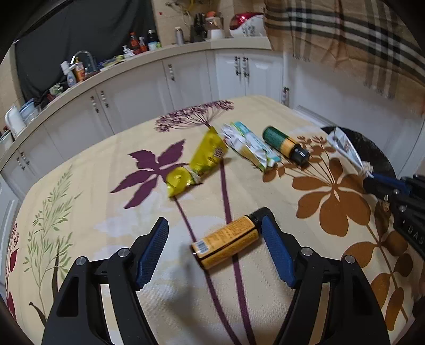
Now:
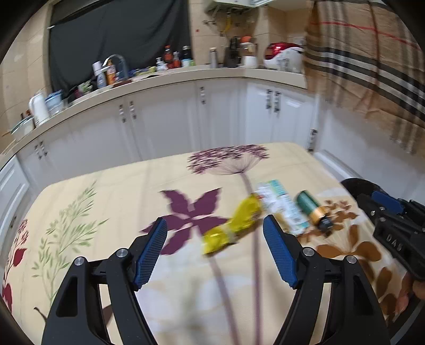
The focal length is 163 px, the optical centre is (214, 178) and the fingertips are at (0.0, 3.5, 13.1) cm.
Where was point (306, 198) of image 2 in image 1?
[273, 132]
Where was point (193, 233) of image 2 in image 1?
[158, 181]
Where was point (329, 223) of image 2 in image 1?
[303, 154]
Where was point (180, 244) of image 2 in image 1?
[146, 194]
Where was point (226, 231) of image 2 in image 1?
[189, 170]
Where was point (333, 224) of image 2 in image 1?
[309, 156]
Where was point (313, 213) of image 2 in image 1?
[283, 144]
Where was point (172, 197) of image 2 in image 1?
[138, 157]
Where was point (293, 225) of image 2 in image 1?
[262, 158]
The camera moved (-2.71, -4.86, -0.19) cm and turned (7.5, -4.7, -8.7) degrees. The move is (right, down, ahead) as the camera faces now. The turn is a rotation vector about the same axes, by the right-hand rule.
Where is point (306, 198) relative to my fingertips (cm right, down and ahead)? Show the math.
In image 1: (273, 132)
Lens distortion: too large to triangulate
Depth ≈ 19.9 cm
Right of the camera ≈ 12.6 cm
Down from the camera ≈ 2.8 cm
From the fingertips = (right, down, depth) - fingertips = (12.6, 2.8, 19.9) - (0.0, 3.5, 13.1) = (12.6, -0.7, 6.8) cm
Between the fingers? no
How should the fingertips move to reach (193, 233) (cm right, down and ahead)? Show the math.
In image 1: (158, 181)
Lens distortion: too large to triangulate
Depth ≈ 19.5 cm
Right of the camera ≈ -2.6 cm
Down from the camera ≈ 6.9 cm
From the fingertips = (right, down, depth) - fingertips = (-2.6, 6.9, 19.5) - (0.0, 3.5, 13.1) = (-2.6, 3.4, 6.4) cm
Between the fingers? no
